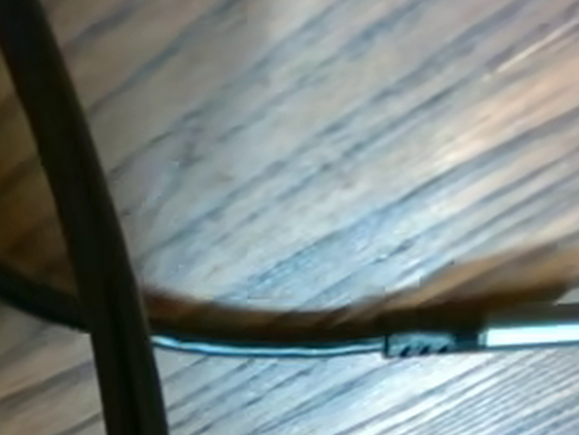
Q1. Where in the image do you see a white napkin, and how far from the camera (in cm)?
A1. I'd need a view that shows the white napkin, and this one doesn't.

